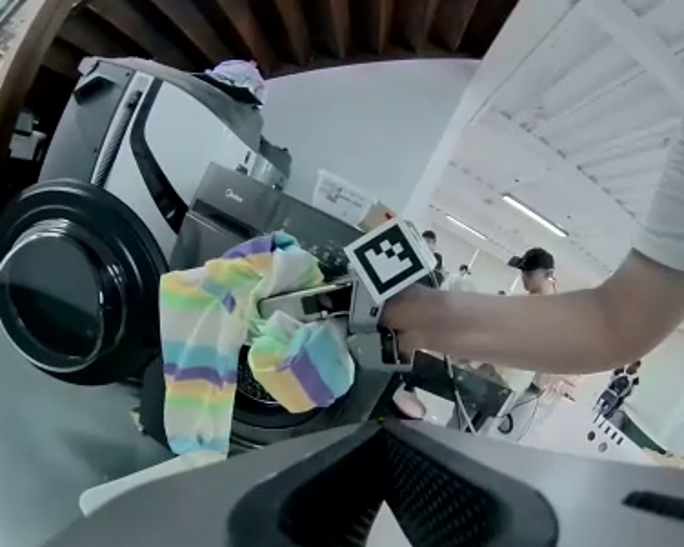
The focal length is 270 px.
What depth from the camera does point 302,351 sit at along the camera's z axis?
0.266 meters

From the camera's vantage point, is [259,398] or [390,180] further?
[390,180]

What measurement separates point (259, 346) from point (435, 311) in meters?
0.180

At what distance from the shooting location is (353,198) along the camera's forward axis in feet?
2.281

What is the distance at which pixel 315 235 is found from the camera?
1.865 feet

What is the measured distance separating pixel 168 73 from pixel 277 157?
0.899m

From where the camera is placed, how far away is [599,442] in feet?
5.374

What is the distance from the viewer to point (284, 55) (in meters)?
1.709

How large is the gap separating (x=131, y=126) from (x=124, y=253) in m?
0.466

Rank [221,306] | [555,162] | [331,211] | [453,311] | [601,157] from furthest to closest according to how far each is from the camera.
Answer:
[555,162]
[601,157]
[331,211]
[221,306]
[453,311]

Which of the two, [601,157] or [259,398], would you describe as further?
[601,157]

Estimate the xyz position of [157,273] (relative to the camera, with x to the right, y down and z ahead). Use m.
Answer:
(-0.407, -0.001, 0.558)

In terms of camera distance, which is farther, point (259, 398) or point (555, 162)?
point (555, 162)

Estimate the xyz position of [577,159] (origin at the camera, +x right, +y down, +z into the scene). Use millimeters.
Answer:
(2295, -1161, 2048)

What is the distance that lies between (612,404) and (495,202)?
3.093 metres

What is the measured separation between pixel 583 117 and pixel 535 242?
2.940 meters

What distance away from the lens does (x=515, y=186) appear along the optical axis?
10.438 feet

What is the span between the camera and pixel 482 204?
399.0cm

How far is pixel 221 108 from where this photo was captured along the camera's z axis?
2.517ft

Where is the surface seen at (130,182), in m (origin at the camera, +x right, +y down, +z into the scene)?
(-0.639, -0.271, 0.712)

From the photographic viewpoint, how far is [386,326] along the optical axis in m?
0.274

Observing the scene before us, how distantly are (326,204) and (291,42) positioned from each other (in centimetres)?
158.9

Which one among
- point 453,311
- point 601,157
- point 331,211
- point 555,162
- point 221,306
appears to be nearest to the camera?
point 453,311
